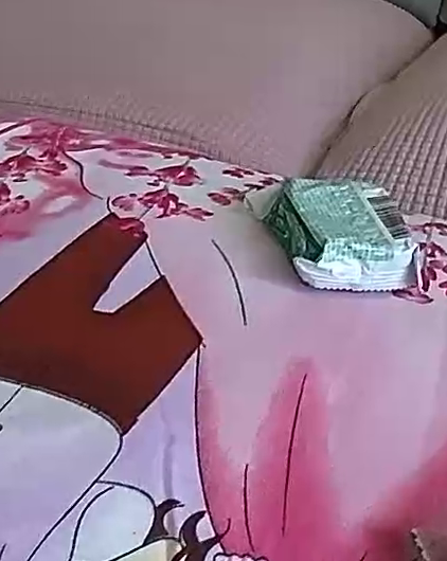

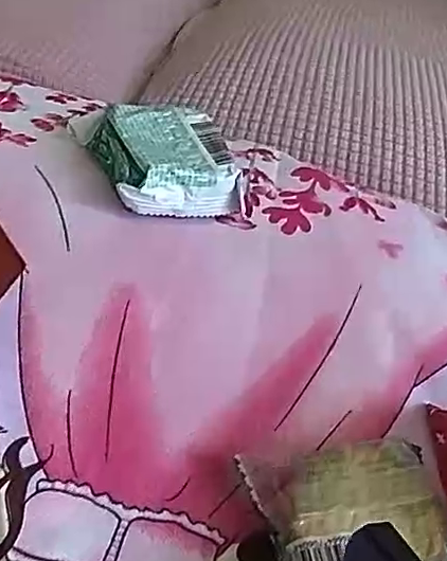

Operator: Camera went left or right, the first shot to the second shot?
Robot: right
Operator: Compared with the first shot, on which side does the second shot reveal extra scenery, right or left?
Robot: right
